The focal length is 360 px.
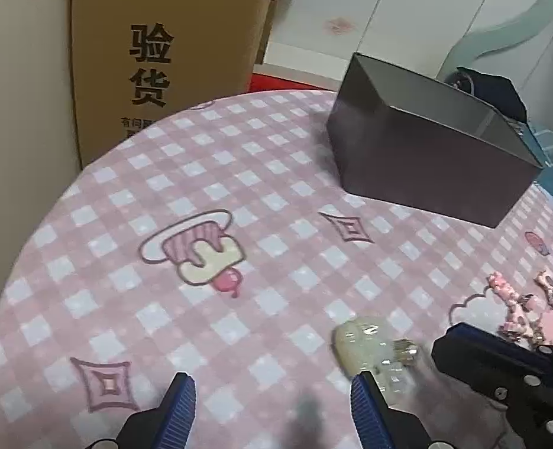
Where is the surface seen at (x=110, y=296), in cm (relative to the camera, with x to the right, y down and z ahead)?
(-7.5, 3.0, 15.1)

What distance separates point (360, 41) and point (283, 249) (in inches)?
59.33

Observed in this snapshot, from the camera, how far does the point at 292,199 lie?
223 mm

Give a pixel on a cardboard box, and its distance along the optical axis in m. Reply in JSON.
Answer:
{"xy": [168, 41], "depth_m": 0.752}

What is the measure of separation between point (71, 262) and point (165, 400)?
98 mm

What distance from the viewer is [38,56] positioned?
630 millimetres

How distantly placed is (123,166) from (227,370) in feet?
0.466

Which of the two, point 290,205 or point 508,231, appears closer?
point 290,205

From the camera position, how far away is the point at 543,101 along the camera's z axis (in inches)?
56.14

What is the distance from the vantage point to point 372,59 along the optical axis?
260mm

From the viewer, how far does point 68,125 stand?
2.906 feet

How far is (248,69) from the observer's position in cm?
85.2

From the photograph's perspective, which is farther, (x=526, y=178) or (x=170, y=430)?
(x=526, y=178)

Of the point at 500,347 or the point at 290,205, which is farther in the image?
the point at 290,205

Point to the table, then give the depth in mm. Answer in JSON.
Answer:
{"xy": [168, 223], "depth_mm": 188}

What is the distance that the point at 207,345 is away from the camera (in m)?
0.146

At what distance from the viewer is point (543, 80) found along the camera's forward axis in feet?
4.411

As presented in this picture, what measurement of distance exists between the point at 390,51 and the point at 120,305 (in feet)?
5.298

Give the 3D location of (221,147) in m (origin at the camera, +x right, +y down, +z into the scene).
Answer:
(-0.037, -0.053, 0.245)
